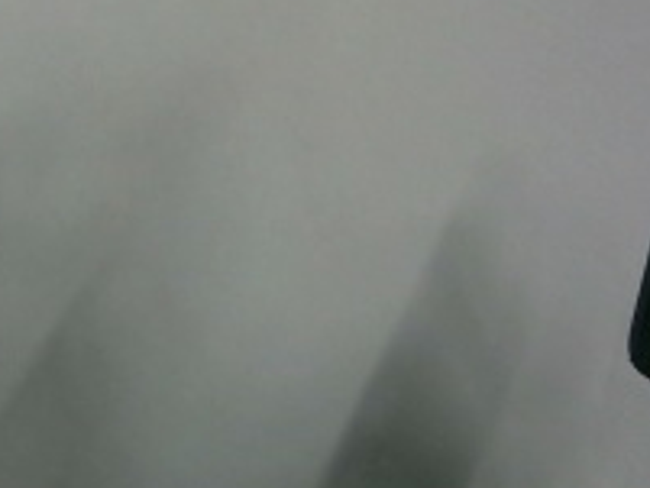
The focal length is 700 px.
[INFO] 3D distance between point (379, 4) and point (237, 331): 8.2 cm
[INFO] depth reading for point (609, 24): 17.2 cm
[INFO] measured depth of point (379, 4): 15.7 cm
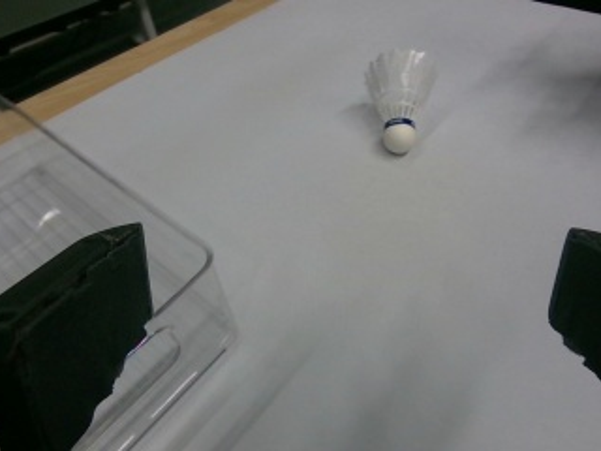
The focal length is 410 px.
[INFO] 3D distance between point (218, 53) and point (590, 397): 44.2 cm
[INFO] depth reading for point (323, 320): 24.3 cm
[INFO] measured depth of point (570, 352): 22.2 cm
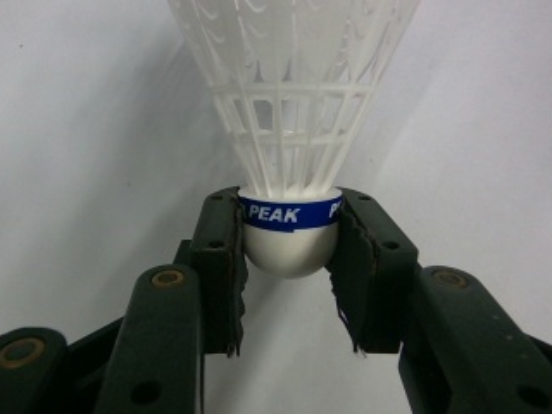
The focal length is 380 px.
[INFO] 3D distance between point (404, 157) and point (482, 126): 3.2 cm
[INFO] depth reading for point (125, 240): 12.9 cm
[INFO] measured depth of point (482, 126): 14.4 cm
